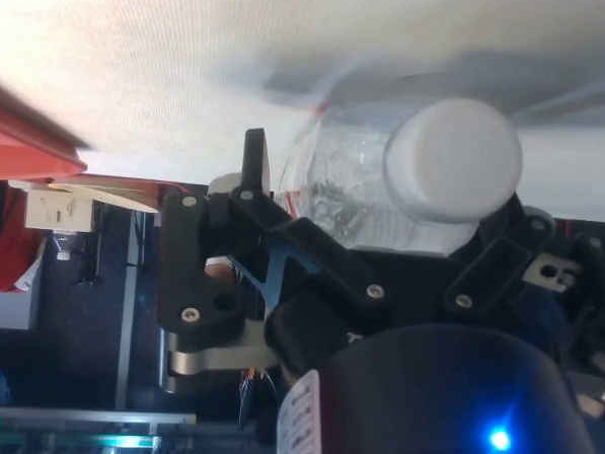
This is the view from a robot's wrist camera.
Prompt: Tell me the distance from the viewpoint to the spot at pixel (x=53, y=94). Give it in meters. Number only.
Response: 0.27

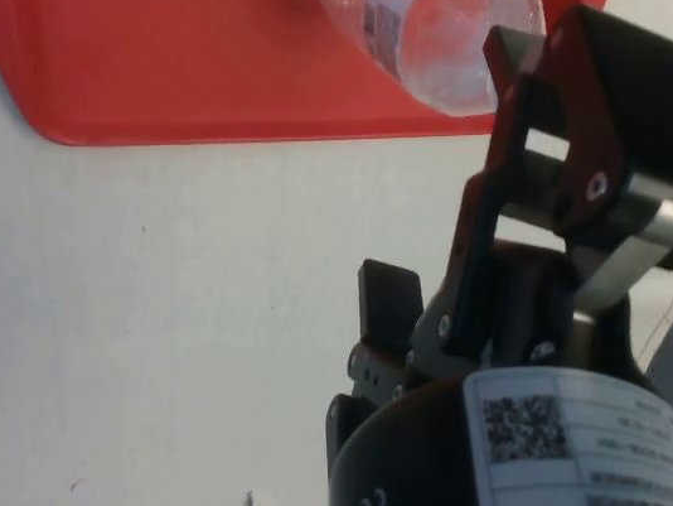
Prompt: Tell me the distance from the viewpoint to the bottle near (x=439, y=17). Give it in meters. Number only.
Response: 0.33

